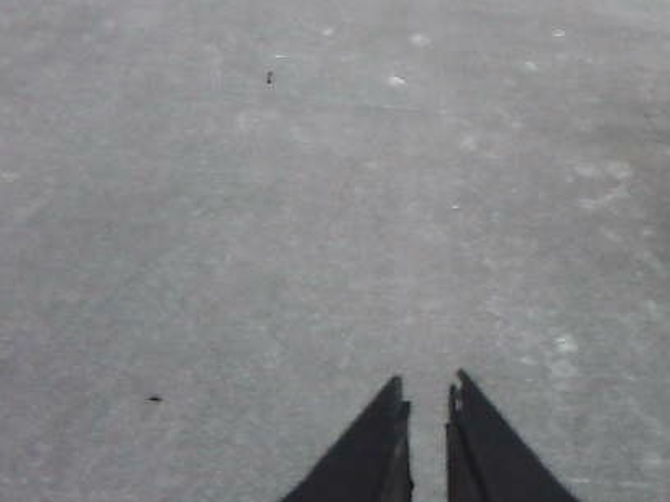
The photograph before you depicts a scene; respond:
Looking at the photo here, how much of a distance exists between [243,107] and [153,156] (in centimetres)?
7.0

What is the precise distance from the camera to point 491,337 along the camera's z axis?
29.0 cm

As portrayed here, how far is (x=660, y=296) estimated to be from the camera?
12.37 inches

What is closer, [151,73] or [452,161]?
[452,161]

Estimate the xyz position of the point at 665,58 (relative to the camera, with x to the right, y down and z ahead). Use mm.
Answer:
(247, -145, 530)

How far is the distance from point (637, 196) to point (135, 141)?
0.855ft

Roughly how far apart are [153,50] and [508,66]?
0.232 meters

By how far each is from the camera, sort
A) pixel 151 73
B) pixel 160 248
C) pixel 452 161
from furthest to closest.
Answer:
1. pixel 151 73
2. pixel 452 161
3. pixel 160 248

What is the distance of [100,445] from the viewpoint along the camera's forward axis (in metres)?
0.246

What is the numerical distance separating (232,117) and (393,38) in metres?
0.163

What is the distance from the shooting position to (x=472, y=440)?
100 mm

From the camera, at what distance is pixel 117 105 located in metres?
0.420

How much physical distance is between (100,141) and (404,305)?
0.185 metres

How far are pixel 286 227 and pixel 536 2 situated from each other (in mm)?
386

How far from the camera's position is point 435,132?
419 millimetres

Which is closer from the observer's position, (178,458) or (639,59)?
(178,458)

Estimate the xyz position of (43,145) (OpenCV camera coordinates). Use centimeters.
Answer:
(-14.0, -5.2, 38.4)

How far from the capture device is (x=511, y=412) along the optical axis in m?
0.260

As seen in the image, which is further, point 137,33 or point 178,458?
point 137,33

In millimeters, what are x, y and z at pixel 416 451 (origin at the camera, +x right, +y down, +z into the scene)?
(27, 66, 246)

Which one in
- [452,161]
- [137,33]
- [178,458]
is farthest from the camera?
[137,33]

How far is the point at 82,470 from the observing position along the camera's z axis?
0.785 ft

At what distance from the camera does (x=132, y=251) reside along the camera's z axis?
0.322m
